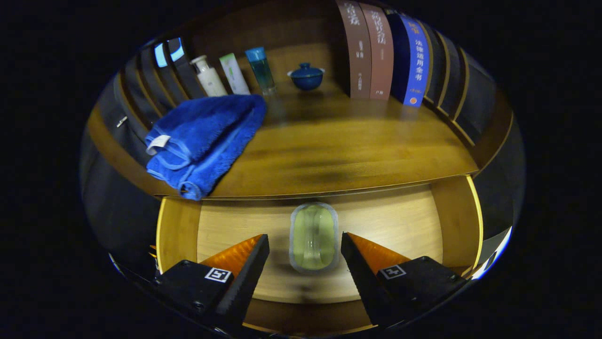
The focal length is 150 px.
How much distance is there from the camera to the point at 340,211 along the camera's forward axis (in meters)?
0.235

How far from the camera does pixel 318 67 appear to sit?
28.5 cm

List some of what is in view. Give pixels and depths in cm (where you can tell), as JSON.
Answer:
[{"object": "countertop", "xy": [347, 146], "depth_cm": 16.7}, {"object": "open drawer", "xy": [451, 221]}, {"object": "green soap bar", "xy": [313, 238], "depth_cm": 21.7}]

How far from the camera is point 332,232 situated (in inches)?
8.52

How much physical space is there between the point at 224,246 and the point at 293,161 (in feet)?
0.754

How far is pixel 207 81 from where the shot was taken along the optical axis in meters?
0.216

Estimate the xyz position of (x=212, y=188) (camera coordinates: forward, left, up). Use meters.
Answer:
(0.160, 0.109, -0.017)

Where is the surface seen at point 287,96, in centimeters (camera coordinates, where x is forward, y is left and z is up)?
(26.0, 3.3, 17.5)

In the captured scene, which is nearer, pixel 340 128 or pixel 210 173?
pixel 210 173

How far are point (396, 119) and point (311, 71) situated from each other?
17.9 cm

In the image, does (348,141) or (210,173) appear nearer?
(210,173)

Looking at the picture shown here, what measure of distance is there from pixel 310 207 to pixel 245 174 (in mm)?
127

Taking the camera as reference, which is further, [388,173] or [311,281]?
[311,281]

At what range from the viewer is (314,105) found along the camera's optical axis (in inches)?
8.93

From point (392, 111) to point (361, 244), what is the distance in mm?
227

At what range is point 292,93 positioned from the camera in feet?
0.874

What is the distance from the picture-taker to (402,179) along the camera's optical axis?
0.133 meters

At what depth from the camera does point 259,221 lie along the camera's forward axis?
0.831 feet
